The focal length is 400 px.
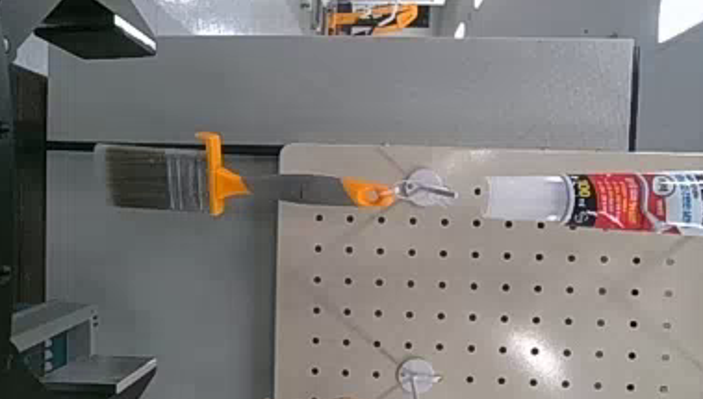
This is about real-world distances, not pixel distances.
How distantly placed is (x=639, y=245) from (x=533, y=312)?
110 millimetres

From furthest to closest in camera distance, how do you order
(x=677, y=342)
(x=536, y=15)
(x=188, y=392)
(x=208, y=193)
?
1. (x=536, y=15)
2. (x=188, y=392)
3. (x=677, y=342)
4. (x=208, y=193)

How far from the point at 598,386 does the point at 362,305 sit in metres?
0.23

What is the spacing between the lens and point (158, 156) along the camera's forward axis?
311mm

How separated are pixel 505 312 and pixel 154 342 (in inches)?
13.70

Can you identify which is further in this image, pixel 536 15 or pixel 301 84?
pixel 536 15

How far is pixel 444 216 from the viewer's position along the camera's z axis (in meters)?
0.36

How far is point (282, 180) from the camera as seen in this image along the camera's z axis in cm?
30.6

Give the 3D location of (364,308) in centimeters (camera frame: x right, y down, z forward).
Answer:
(1.2, 10.2, 36.9)

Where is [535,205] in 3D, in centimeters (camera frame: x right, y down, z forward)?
(12.0, 0.4, 26.1)

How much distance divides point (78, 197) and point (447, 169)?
0.37 meters

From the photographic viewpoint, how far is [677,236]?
35.0 centimetres

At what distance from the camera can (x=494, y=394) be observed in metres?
0.36

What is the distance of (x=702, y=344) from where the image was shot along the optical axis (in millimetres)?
350

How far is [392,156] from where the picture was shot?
1.188 ft

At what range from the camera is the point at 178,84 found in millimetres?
410

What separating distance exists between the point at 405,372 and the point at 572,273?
175 millimetres

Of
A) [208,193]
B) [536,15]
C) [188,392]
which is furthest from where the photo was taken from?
[536,15]

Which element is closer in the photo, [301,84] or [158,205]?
[158,205]

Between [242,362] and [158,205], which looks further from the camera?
[242,362]

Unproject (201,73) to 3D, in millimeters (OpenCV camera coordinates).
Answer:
(-151, -127, 408)

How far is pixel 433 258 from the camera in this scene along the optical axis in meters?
0.36

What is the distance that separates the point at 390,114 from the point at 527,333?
24.1cm
